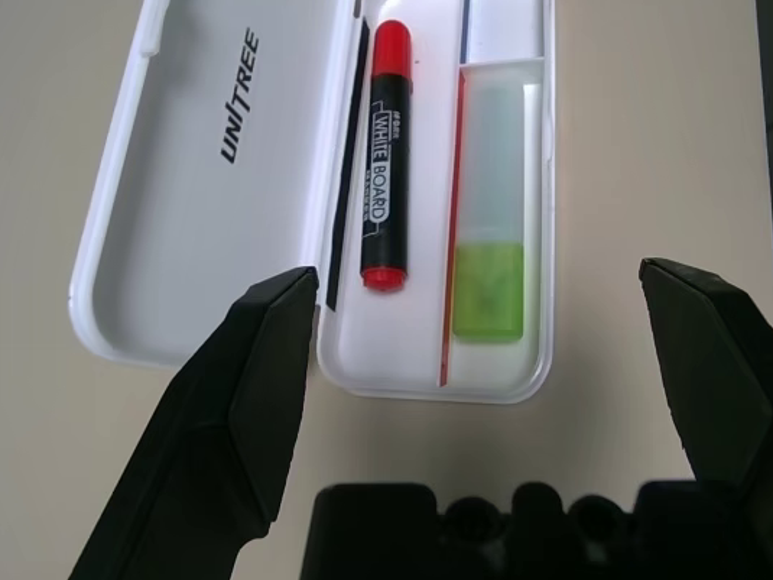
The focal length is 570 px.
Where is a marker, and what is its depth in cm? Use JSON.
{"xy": [383, 263], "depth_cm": 21.6}
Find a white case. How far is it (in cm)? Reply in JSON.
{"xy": [191, 224], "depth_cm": 18.1}
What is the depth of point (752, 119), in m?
0.22
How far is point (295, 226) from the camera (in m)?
0.22
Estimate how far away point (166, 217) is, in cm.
17.3
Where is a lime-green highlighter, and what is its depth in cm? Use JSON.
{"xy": [489, 223], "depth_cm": 21.8}
